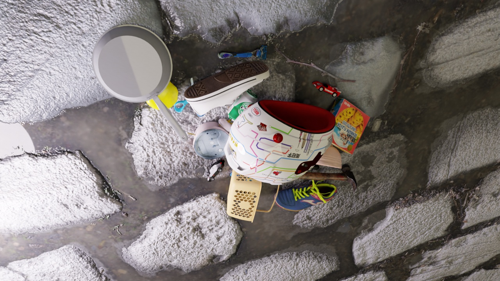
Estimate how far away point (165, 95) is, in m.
0.982
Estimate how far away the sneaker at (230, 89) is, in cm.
101.8
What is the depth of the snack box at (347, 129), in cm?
119.0
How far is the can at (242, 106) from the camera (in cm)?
107.7
